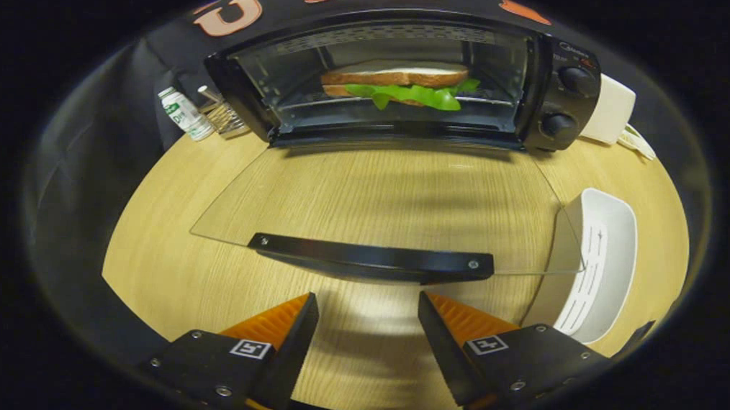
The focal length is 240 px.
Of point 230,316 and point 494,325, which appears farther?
point 230,316

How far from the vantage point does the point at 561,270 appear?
0.439ft

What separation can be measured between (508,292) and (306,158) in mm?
264

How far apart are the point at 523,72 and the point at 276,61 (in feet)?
0.873

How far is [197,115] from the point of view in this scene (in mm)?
416

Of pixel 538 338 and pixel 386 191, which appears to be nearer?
pixel 538 338

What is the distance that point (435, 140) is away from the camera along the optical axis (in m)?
0.215

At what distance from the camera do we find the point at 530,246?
156 millimetres

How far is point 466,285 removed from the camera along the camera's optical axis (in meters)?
0.151

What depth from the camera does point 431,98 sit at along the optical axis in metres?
0.170

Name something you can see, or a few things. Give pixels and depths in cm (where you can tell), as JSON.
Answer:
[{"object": "sandwich", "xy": [399, 83], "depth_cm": 17.9}, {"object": "small bottle", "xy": [185, 113], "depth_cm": 38.4}, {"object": "black handle", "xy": [371, 260], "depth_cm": 12.2}, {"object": "pale wooden tabletop", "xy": [164, 252], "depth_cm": 25.2}, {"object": "white tray", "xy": [600, 266]}]

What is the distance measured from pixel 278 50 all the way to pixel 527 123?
0.280m

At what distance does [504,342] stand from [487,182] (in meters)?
0.172

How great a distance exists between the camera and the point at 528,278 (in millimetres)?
140

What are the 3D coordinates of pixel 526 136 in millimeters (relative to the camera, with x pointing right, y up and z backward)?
(158, 81, -183)

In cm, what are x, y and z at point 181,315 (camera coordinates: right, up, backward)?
(-22.3, -14.8, -18.6)

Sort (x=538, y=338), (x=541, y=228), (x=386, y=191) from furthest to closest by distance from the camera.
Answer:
(x=386, y=191) → (x=541, y=228) → (x=538, y=338)

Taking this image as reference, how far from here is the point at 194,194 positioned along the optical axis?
1.013ft
